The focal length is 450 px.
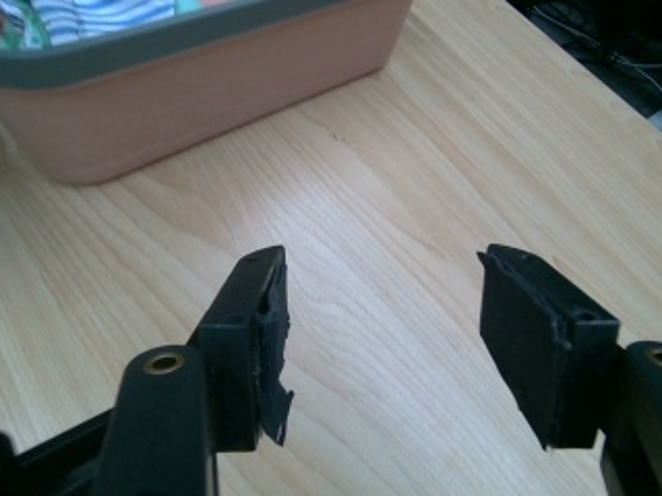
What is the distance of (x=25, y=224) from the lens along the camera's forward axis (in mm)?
230

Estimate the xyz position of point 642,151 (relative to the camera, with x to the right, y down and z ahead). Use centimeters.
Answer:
(24.5, -7.6, 34.2)

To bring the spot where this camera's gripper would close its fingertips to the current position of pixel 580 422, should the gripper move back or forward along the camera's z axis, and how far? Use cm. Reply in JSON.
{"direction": "back", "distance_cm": 3.9}

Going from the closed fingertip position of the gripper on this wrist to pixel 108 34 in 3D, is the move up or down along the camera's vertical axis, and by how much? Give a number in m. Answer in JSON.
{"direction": "up", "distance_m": 0.091}

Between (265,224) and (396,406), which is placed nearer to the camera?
(396,406)

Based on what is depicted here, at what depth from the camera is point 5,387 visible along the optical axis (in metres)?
0.194

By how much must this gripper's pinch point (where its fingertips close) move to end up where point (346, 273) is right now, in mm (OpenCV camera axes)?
(-4, 8, 134)

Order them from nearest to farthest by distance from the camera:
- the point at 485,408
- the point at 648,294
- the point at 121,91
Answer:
the point at 121,91 < the point at 485,408 < the point at 648,294

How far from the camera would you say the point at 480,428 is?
0.217 metres

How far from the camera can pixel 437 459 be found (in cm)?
20.7

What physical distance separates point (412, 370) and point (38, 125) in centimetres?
20.6

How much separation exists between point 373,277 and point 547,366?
0.174m

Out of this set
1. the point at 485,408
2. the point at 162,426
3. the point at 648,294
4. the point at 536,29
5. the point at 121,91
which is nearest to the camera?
the point at 162,426

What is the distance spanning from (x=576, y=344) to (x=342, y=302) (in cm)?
17.2

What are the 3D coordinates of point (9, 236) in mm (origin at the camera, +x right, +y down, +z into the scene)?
(-158, -6, 226)

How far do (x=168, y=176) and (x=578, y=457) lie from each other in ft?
0.859

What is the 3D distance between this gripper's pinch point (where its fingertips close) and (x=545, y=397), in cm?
4.8

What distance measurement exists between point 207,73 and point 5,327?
0.493 ft

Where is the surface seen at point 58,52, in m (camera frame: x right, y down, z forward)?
(-0.102, -0.073, 0.171)

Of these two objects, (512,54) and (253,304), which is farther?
(512,54)

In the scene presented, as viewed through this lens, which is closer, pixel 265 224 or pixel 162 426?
pixel 162 426

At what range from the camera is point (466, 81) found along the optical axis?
0.344 m

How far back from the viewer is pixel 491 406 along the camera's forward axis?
22.3 cm

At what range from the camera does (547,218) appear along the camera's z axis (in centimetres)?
29.1

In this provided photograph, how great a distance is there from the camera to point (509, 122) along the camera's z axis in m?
0.330

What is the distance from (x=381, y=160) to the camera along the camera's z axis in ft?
0.953

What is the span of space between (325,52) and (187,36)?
99mm
